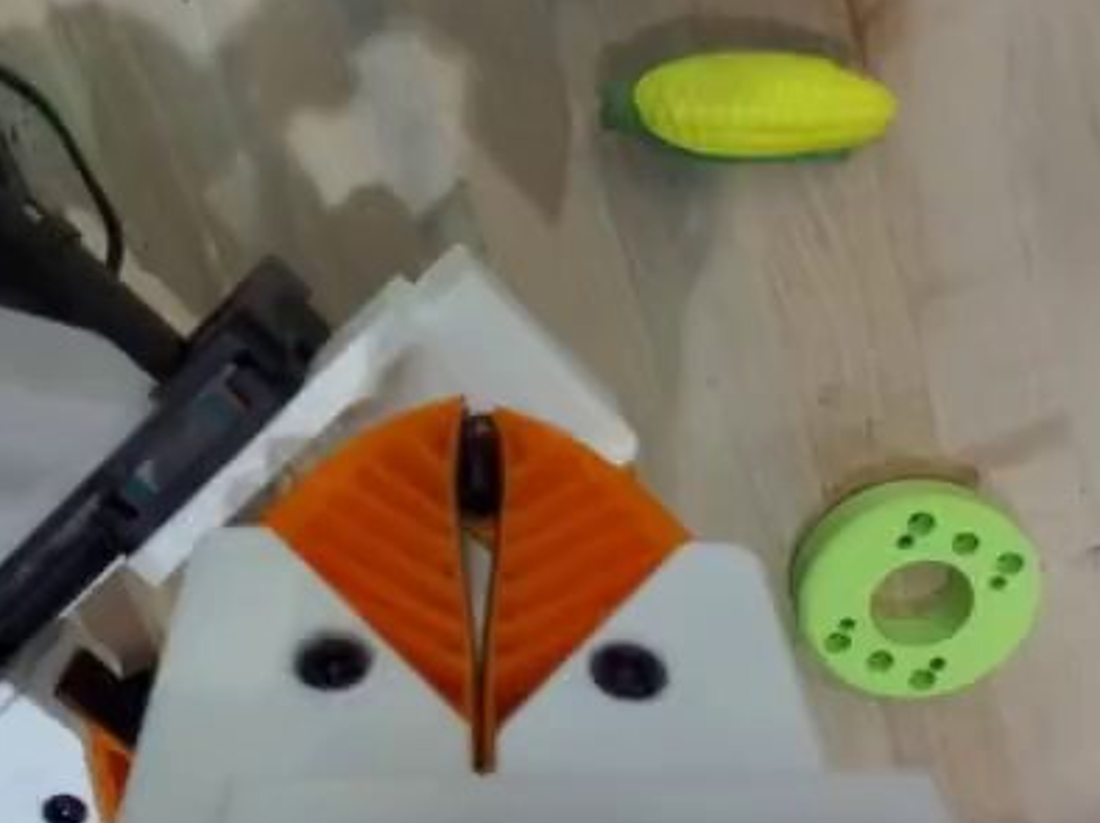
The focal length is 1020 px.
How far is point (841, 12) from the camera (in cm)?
32.8
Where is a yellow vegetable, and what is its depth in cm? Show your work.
Location: (746, 107)
Edges: (604, 106), (894, 106)
Apparent size = 894 - 604 = 290 px
Real size ≈ 9.1 cm
Depth = focal length * real size / apparent size = 1020 * 9.1 / 290 = 32.0 cm
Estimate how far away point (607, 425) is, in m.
0.195
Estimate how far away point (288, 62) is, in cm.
33.7
